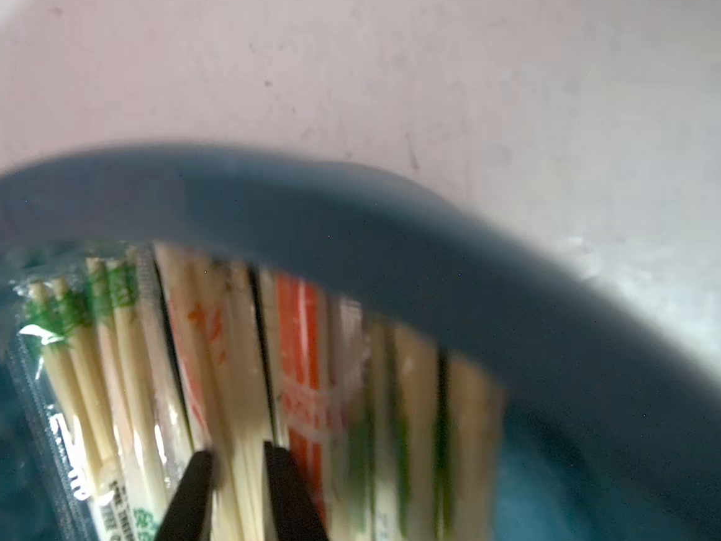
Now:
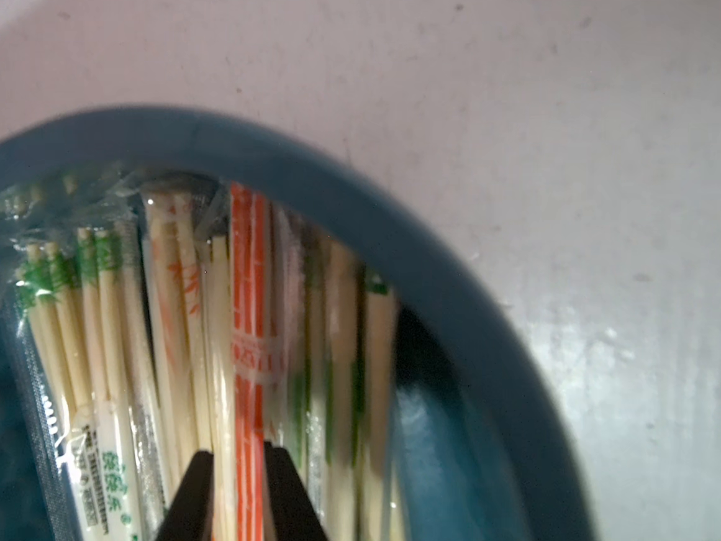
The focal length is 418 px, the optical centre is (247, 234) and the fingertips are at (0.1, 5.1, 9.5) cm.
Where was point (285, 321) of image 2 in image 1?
[344, 367]
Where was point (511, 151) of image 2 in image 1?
[642, 137]
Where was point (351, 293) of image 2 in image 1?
[428, 341]
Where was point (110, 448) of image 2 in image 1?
[142, 505]
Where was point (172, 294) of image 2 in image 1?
[197, 346]
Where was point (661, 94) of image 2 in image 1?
out of view
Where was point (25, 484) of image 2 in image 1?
[55, 537]
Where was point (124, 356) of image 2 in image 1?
[150, 404]
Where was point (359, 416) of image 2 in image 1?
[443, 482]
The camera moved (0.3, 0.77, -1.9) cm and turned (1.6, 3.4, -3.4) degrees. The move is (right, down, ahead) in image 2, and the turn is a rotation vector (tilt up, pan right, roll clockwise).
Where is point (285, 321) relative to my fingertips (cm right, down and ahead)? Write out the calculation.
In image 1: (344, 367)
Lens distortion: small
Corrected for the turn = (344, 367) rotated by (-1.6, -3.4, 3.4) degrees = (311, 383)
Disparity in y = 383 - 321 = 62 px
Pixels from centre = 383 - 234 = 149 px
Depth = (focal length · move down - pixels from centre · move ahead) / disparity = (418 · 0.77 - 149 · (-1.9)) / 62 = (321.86 - (-283.1)) / 62 = 604.96 / 62 = 9.8 cm
Right of the camera = (x - centre x) · depth / focal length = (285 - 247) · 9.8 / 418 = 0.9 cm
Down from the camera = (y - centre y) · depth / focal length = (321 - 234) · 9.8 / 418 = 2.0 cm
From the fingertips = (right, down, depth) - fingertips = (0.9, 2.0, 9.8) - (0.1, 5.1, 9.5) = (0.8, -3.1, 0.3) cm
Between the fingers? no
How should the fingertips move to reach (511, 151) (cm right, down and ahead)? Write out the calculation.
In image 1: (642, 137)
Lens distortion: small
Corrected for the turn = (642, 137) rotated by (-1.6, -3.4, 3.4) degrees = (600, 175)
Disparity in x = 600 - 511 = 89 px
Pixels from centre = 600 - 247 = 353 px
Depth = (focal length · move right - pixels from centre · move ahead) / disparity = (418 · 0.3 - 353 · (-1.9)) / 89 = (125.4 - (-670.7)) / 89 = 796.1 / 89 = 8.9 cm
Right of the camera = (x - centre x) · depth / focal length = (511 - 247) · 8.9 / 418 = 5.6 cm
Down from the camera = (y - centre y) · depth / focal length = (151 - 234) · 8.9 / 418 = -1.8 cm
From the fingertips = (right, down, depth) - fingertips = (5.6, -1.8, 8.9) - (0.1, 5.1, 9.5) = (5.5, -6.9, -0.6) cm
Between the fingers? no
